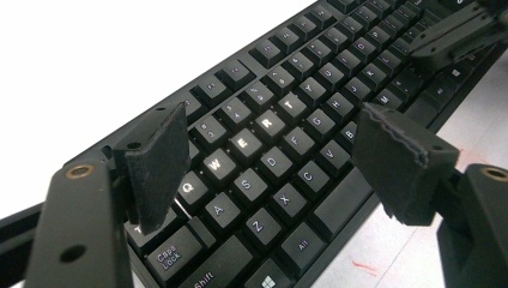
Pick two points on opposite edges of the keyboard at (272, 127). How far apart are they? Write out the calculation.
True size ≈ 12.7 cm
Opposite edges: (205, 72), (372, 208)
Apparent size = sqrt((372 - 205)^2 + (208 - 72)^2) = 215 px
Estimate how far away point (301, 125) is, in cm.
15.3
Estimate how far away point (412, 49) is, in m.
0.171
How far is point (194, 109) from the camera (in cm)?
14.9
